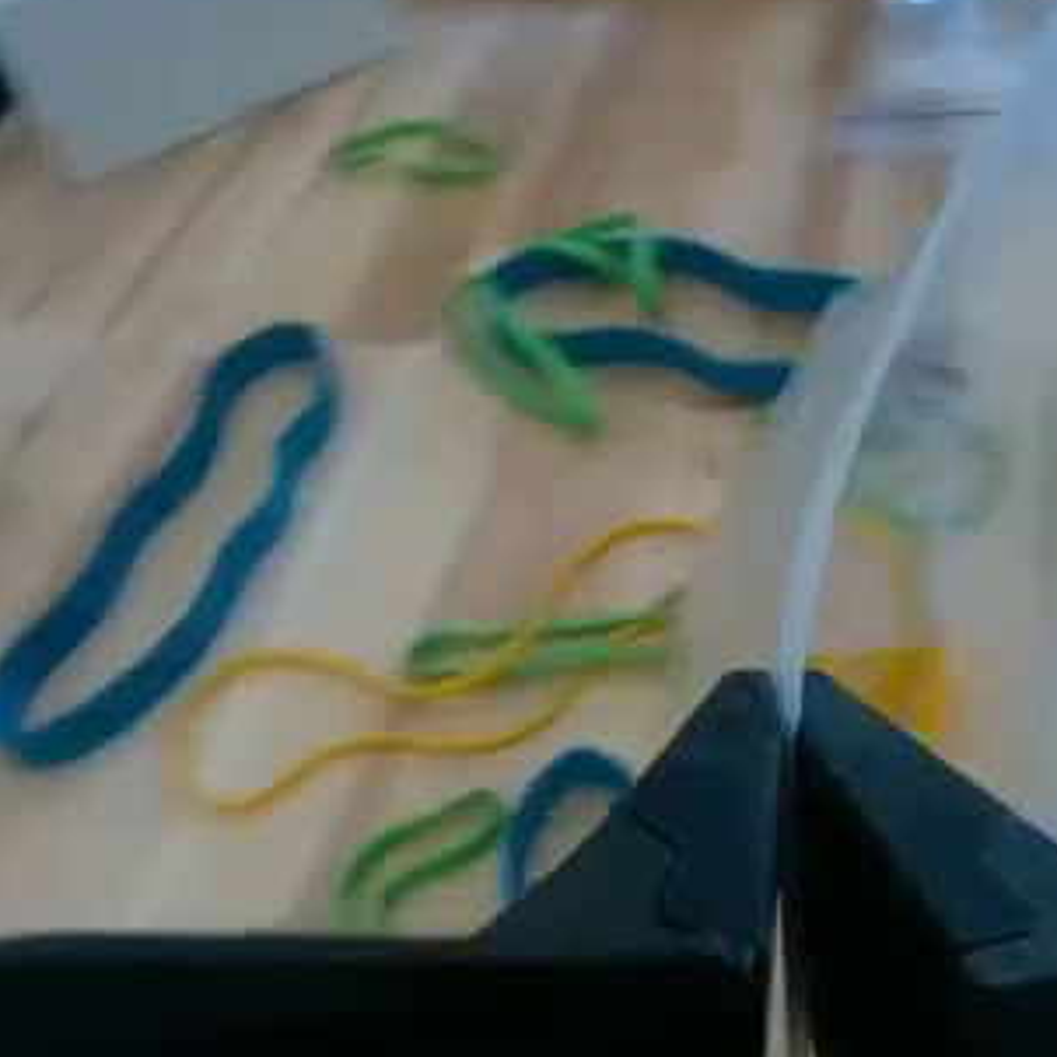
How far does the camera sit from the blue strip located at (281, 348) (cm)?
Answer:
37.8 cm
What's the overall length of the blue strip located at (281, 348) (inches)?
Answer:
6.1 in
